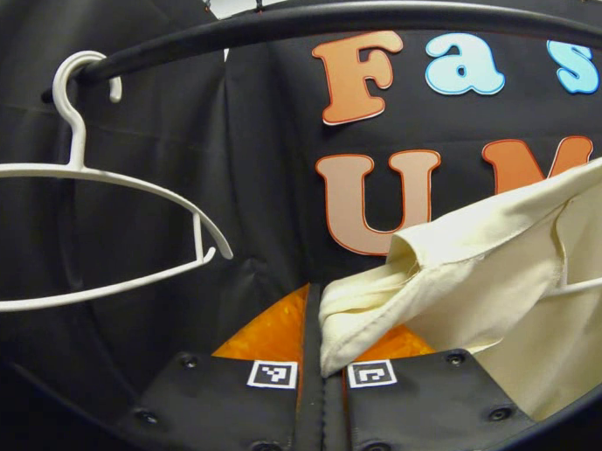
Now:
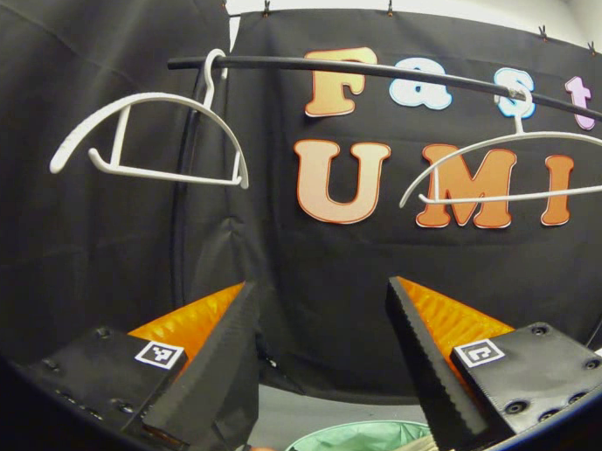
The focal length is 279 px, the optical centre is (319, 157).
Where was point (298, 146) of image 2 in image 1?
[320, 165]
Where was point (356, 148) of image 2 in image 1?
[394, 159]
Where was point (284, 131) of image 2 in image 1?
[301, 147]
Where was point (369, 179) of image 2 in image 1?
[416, 197]
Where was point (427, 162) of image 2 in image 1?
[489, 165]
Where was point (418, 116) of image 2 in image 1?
[467, 107]
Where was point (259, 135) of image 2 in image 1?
[272, 154]
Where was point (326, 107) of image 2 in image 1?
[349, 110]
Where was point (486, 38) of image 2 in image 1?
[523, 2]
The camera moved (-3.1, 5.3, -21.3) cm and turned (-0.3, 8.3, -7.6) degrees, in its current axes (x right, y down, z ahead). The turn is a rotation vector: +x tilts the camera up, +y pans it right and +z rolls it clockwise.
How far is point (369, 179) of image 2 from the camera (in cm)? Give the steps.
Match in image 1: (416, 197)
Lens distortion: too large to triangulate
Depth: about 88.8 cm
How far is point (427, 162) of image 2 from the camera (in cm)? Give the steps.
Match in image 1: (489, 165)
Lens distortion: too large to triangulate
Depth: about 86.5 cm
